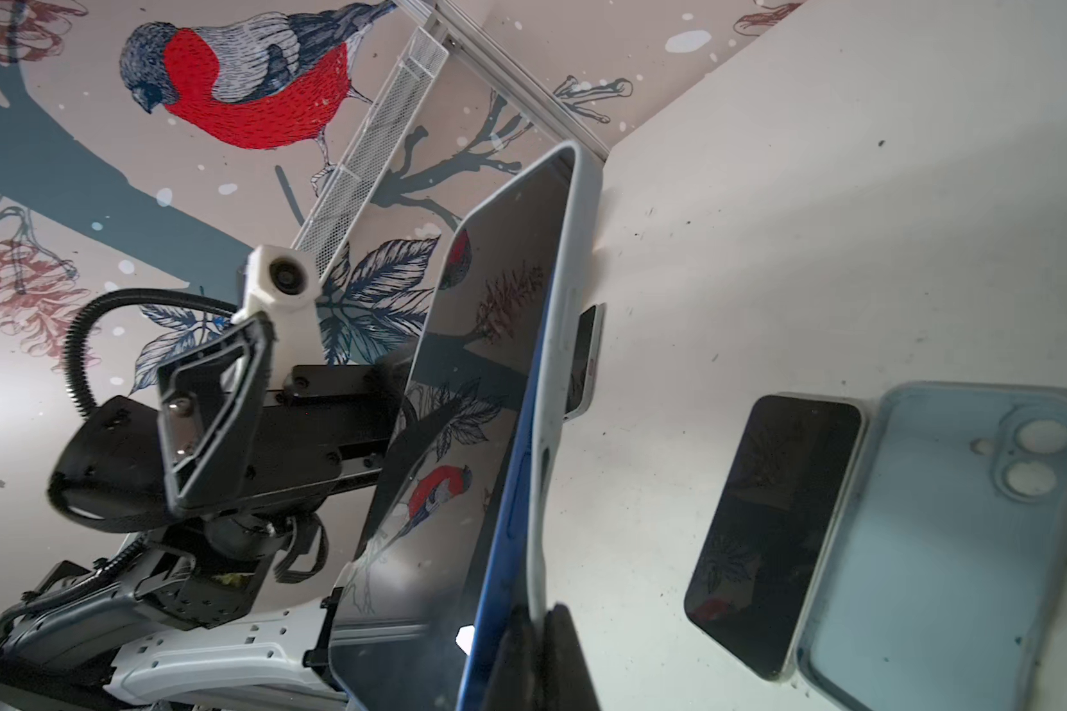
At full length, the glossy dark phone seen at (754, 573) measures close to 14.5 cm.
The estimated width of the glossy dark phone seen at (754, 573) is 6.3 cm.
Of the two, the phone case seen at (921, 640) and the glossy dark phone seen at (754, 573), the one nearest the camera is the phone case.
